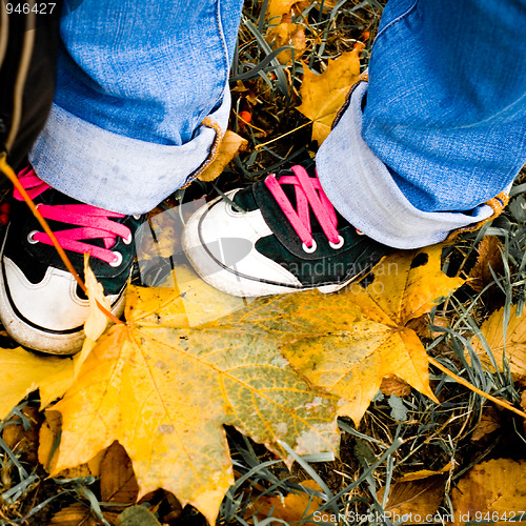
please estimate depth for the rolled jeans cuff at (120, 160)
Answer in cm. 39.9
Is the fallen leaf at (190, 397) more than 21 cm from where the picture was taken? Yes
depth of the yellow maple leaf at (376, 331)
Answer in cm. 42.6
Which one is less deep in the scene, the spot at pixel (200, 14) or the sneaker at (278, 239)? spot at pixel (200, 14)
Camera distance of the white rubber toe cap at (234, 251), in cm? 44.9
What's the distance to the spot at pixel (191, 398) from the camera position, in cm? 38.2
